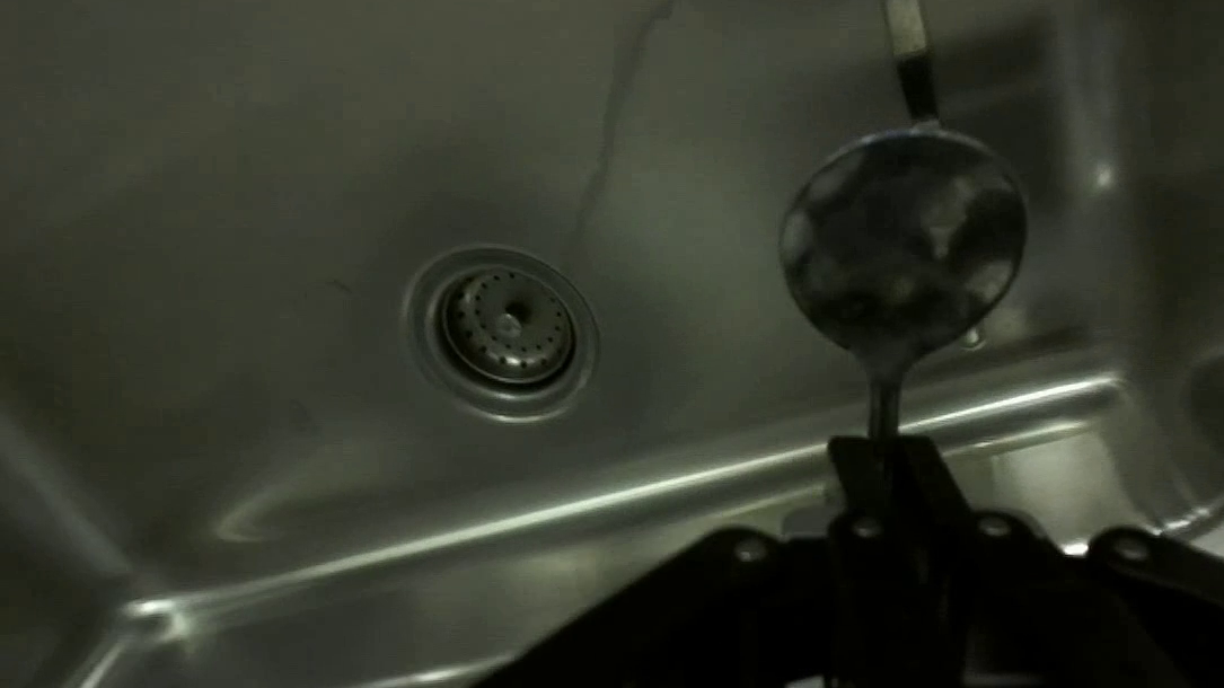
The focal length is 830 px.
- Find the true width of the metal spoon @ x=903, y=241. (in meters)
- 0.042 m
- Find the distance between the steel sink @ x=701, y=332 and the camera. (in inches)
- 18.6 in
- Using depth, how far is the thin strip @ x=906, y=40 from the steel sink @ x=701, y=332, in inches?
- 7.3 in
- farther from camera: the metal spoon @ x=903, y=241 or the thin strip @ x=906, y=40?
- the thin strip
